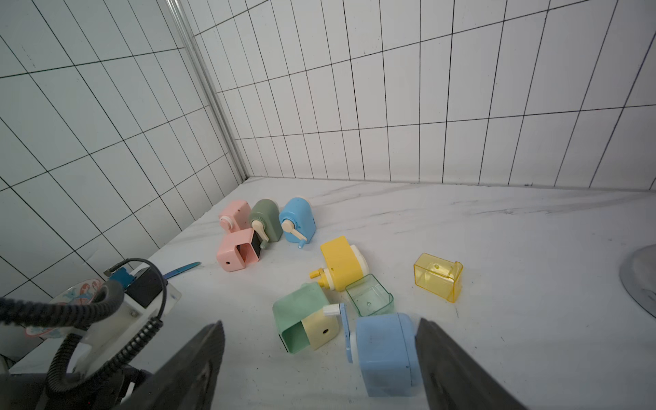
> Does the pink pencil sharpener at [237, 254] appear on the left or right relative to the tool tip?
Left.
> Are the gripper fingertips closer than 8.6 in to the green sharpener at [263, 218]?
No.
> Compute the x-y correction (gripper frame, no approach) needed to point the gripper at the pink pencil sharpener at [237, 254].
Left: 6.7 in and down: 8.2 in.
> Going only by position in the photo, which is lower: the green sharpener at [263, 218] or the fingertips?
The fingertips.
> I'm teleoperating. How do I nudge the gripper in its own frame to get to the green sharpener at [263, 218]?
Left: 5.0 in, down: 6.5 in and forward: 15.0 in.
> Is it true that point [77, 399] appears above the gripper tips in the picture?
No.
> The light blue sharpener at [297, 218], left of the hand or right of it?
Left.
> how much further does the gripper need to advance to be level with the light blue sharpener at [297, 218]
~13.8 in.
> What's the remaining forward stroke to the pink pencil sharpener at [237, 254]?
~12.6 in.
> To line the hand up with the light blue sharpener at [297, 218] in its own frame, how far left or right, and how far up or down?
Left: 1.9 in and down: 5.8 in.
